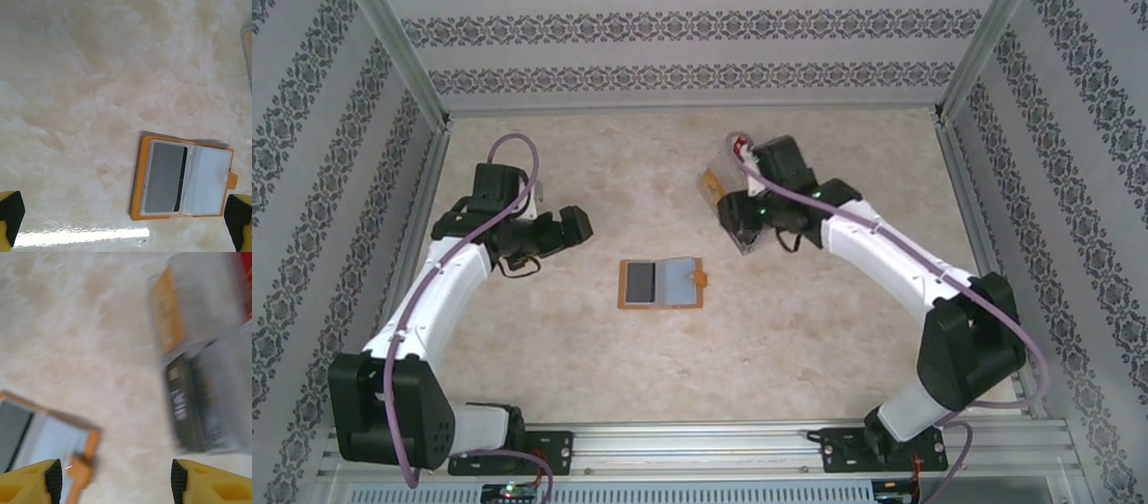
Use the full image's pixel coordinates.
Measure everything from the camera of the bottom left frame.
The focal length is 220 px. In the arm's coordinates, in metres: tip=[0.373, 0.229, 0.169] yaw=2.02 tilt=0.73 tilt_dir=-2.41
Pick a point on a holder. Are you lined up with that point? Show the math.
Holder: pixel (38, 443)
Going straight down, the gripper lands at: (150, 452)
Offset right in the picture ≈ -0.133 m
Offset up in the picture ≈ 0.011 m
Picture right, in the arm's axes = (cos(yaw), sin(yaw)) = (cos(2.02), sin(2.02)) = (-0.434, 0.901)
Picture up, in the arm's axes = (-sin(yaw), cos(yaw)) = (-0.901, -0.434)
Move = offset right × picture right + offset up × picture up = -0.133 × (-0.434, 0.901) + 0.011 × (-0.901, -0.434) = (0.048, -0.125) m
Target = tip + move = (0.373, 0.229) + (0.048, -0.125) = (0.421, 0.104) m
Length of the move = √(0.048² + (-0.125)²) = 0.134 m
Lined up (within 0.02 m)? 0.134 ≥ 0.02, so no
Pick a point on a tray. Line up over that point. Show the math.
Tray: pixel (226, 362)
Going straight down, the gripper lands at: (150, 452)
Offset right in the picture ≈ 0.069 m
Offset up in the picture ≈ 0.071 m
Picture right, in the arm's axes = (cos(yaw), sin(yaw)) = (cos(2.02), sin(2.02)) = (-0.434, 0.901)
Picture up, in the arm's axes = (-sin(yaw), cos(yaw)) = (-0.901, -0.434)
Move = offset right × picture right + offset up × picture up = 0.069 × (-0.434, 0.901) + 0.071 × (-0.901, -0.434) = (-0.094, 0.031) m
Target = tip + move = (0.373, 0.229) + (-0.094, 0.031) = (0.279, 0.260) m
Length of the move = √((-0.094)² + 0.031²) = 0.099 m
Already lined up (within 0.02 m)? 0.099 ≥ 0.02, so no
